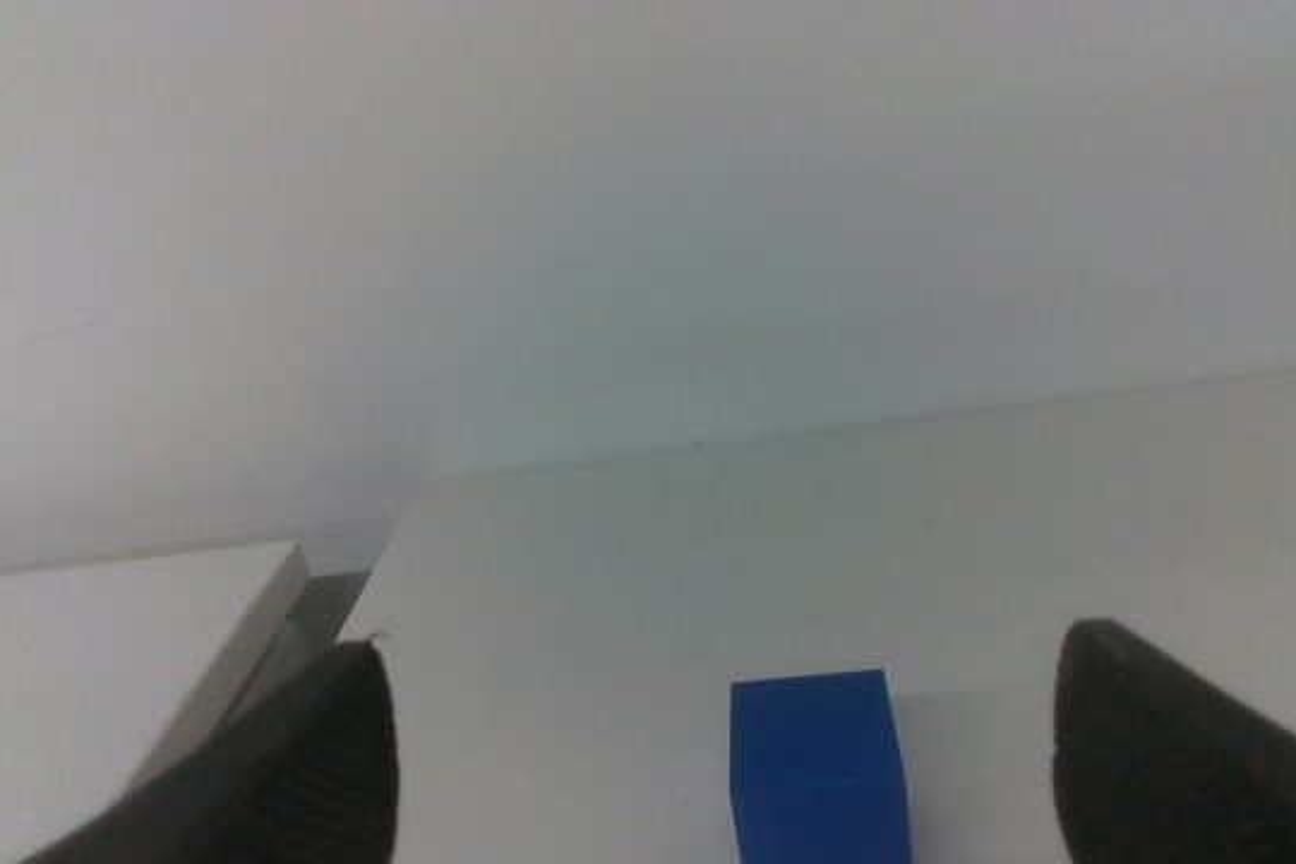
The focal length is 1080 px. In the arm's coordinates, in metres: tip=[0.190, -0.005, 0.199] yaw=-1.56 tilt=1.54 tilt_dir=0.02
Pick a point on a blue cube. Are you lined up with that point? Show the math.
Blue cube: at (817, 766)
Going straight down, the gripper lands: below the picture
Error right in the picture ≈ 0.015 m
Error up in the picture ≈ 0.153 m
Picture right, in the arm's axes = (cos(yaw), sin(yaw)) = (cos(-1.56), sin(-1.56)) = (0.011, -1.000)
Picture up, in the arm's axes = (-sin(yaw), cos(yaw)) = (1.000, 0.011)
Move = error right × picture right + error up × picture up = 0.015 × (0.011, -1.000) + 0.153 × (1.000, 0.011) = (0.153, -0.013) m
Target = tip + move = (0.190, -0.005) + (0.153, -0.013) = (0.343, -0.018) m
Distance to move = √(0.153² + (-0.013)²) = 0.154 m
Lined up (within 0.02 m)? 0.154 ≥ 0.02, so no
